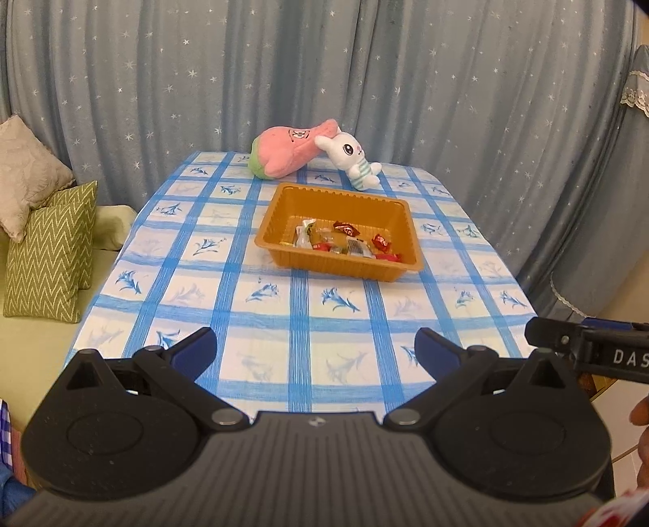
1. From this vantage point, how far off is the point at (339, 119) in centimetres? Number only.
87.9
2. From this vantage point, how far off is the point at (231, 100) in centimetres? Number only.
86.0
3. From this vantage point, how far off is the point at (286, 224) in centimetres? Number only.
61.9
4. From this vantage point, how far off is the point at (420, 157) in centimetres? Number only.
102.6
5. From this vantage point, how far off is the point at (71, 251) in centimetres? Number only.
71.0
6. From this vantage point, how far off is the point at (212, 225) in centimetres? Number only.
59.4
